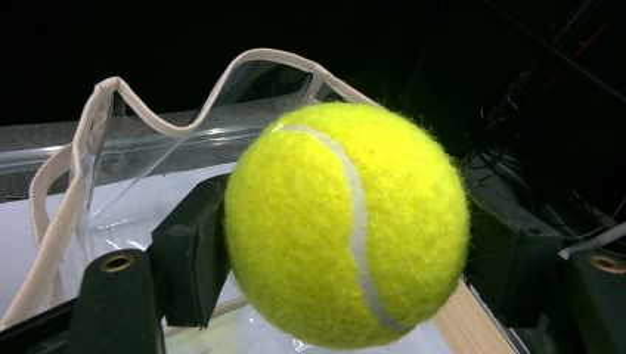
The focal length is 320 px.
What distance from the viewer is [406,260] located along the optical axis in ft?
0.212

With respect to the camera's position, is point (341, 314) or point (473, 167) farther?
point (473, 167)

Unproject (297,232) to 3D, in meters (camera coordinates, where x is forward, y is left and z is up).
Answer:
(0.065, 0.003, -0.011)

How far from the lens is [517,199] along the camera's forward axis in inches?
61.56

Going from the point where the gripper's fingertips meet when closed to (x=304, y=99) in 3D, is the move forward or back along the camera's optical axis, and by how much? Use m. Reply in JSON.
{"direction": "forward", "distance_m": 0.205}

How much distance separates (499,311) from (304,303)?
0.148 feet

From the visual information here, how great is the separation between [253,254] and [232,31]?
108.9 cm

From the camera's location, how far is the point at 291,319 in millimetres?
72

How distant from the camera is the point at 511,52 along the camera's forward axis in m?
1.168

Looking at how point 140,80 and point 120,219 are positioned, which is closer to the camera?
point 120,219

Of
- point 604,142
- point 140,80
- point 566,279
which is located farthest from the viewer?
point 604,142

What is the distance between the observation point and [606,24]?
1.359m

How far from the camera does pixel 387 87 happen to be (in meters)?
1.469

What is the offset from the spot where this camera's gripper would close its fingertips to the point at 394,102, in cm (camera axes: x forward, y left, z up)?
(139.9, -38.0, 35.6)

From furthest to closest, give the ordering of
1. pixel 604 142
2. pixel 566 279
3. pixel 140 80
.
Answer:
pixel 604 142
pixel 140 80
pixel 566 279

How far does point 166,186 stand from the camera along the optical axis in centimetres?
41.2

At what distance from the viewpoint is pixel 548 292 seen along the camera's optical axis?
0.218ft

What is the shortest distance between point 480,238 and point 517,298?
0.016 metres

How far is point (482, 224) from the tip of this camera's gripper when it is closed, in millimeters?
47

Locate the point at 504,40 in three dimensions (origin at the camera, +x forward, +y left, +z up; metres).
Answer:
(1.056, -0.636, 0.452)

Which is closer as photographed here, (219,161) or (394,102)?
(219,161)

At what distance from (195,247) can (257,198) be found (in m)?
0.016

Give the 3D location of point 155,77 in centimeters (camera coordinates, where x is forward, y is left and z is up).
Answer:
(104.8, 51.4, 32.6)

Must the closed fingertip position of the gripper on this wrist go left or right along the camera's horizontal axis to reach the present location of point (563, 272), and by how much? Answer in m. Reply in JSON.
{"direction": "right", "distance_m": 0.042}

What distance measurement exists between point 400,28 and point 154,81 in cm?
94.2

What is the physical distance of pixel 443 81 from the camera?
134.6cm

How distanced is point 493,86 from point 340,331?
146.5cm
